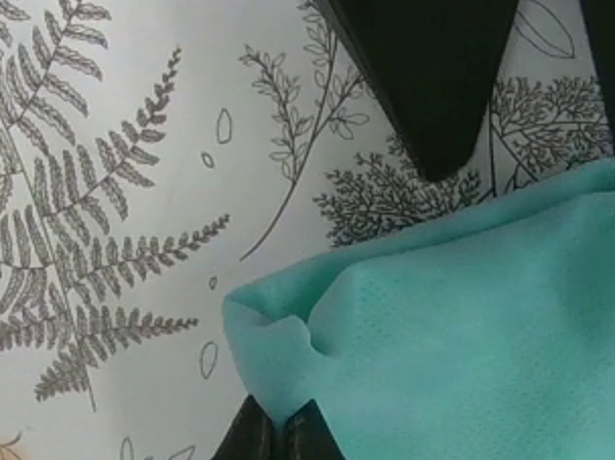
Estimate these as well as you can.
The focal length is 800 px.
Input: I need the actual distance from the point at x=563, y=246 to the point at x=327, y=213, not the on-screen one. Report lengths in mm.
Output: approx. 57 mm
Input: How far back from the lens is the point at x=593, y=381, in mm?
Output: approx. 186 mm
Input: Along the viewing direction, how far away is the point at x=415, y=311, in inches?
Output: approx. 7 in
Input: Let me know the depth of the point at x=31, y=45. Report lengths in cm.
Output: approx. 21 cm
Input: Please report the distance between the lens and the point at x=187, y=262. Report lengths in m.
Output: approx. 0.21 m
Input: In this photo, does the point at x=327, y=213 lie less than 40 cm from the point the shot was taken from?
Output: yes
